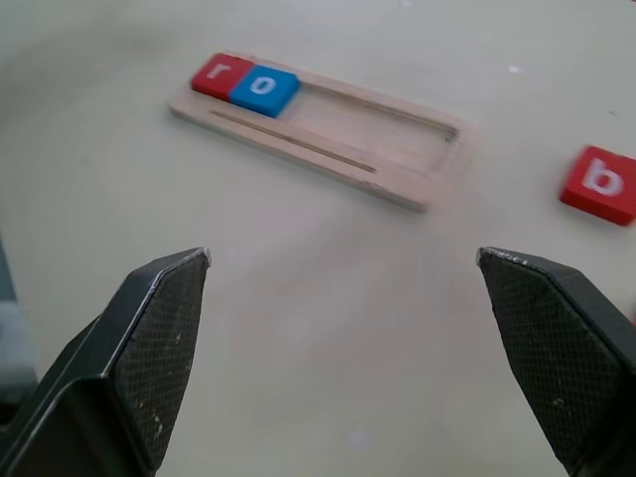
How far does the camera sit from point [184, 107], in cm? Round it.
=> 25 cm.
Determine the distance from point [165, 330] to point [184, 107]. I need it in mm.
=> 207 mm.
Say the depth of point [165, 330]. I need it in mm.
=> 72 mm.
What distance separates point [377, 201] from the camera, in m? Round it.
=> 0.19 m.
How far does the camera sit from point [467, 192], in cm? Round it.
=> 18 cm.
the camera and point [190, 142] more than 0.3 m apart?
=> Nope.
